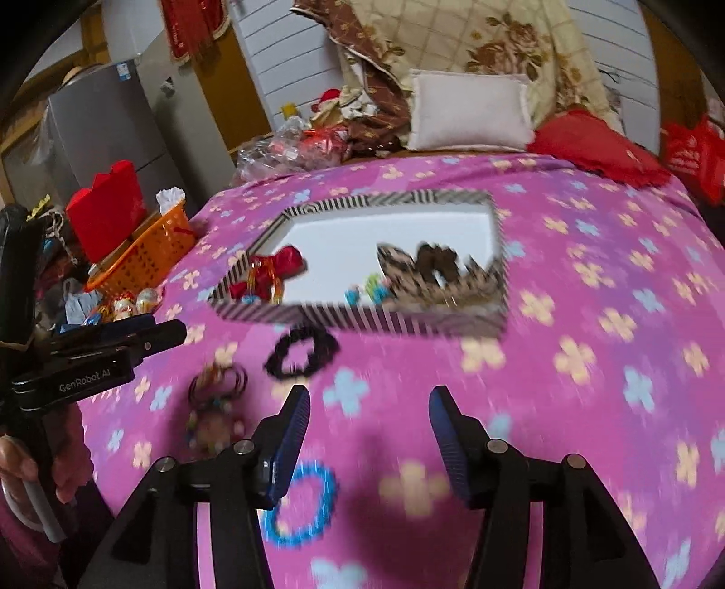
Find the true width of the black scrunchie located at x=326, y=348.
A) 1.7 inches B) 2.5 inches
B) 2.5 inches
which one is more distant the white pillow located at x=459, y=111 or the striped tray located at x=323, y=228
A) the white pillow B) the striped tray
A) the white pillow
